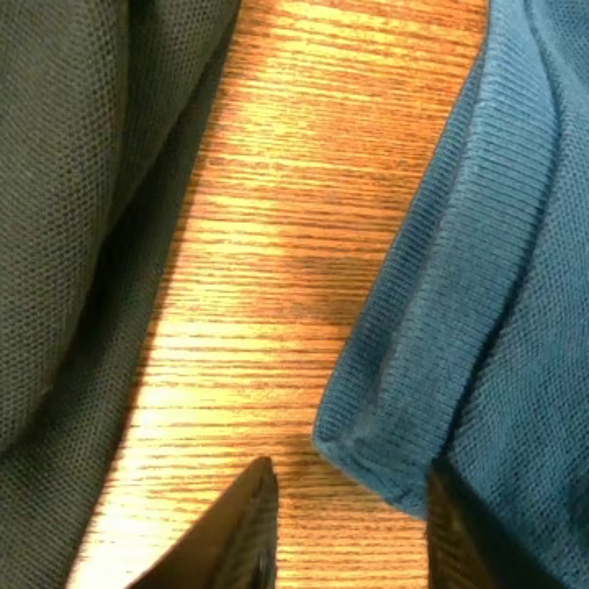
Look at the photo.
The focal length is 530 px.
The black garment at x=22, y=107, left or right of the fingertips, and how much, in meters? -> Probably 0.047 m left.
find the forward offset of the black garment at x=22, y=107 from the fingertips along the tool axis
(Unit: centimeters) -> 0.9 cm in the pointing direction.
